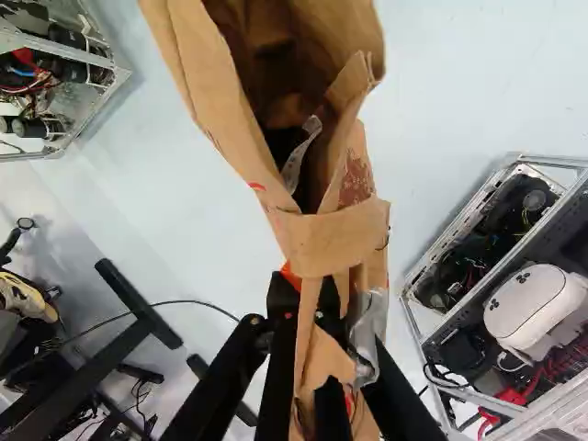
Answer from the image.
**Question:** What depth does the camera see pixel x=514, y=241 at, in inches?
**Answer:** 23.2in

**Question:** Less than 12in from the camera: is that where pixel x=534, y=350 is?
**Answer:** No

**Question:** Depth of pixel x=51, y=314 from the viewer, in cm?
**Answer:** 123.5cm

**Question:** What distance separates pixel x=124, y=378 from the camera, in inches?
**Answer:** 55.1in

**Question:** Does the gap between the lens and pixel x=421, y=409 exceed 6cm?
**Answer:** Yes

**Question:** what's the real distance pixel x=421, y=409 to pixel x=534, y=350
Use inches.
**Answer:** 19.2in

